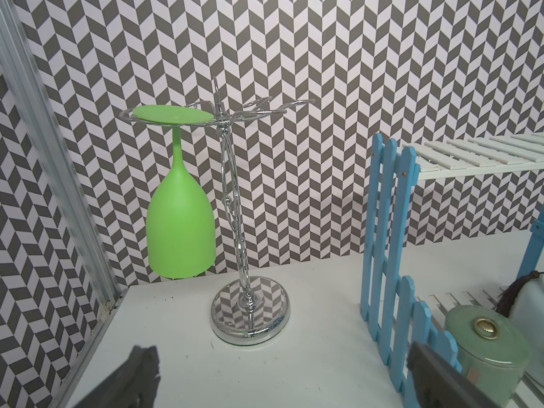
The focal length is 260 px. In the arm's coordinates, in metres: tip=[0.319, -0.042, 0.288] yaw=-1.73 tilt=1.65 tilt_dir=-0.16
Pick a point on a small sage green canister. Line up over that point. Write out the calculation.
Small sage green canister: pixel (493, 345)
Going straight down, the gripper lands: below the picture
Error right in the picture ≈ 0.237 m
Error up in the picture ≈ 0.147 m
Picture right, in the arm's axes = (cos(yaw), sin(yaw)) = (cos(-1.73), sin(-1.73)) = (-0.159, -0.987)
Picture up, in the arm's axes = (-sin(yaw), cos(yaw)) = (0.987, -0.159)
Move = error right · picture right + error up · picture up = 0.237 · (-0.159, -0.987) + 0.147 · (0.987, -0.159) = (0.107, -0.257) m
Target = tip + move = (0.319, -0.042) + (0.107, -0.257) = (0.426, -0.299) m
Length of the move = √(0.107² + (-0.257)²) = 0.278 m
Lined up before the move (within 0.02 m)? 0.278 ≥ 0.02, so no
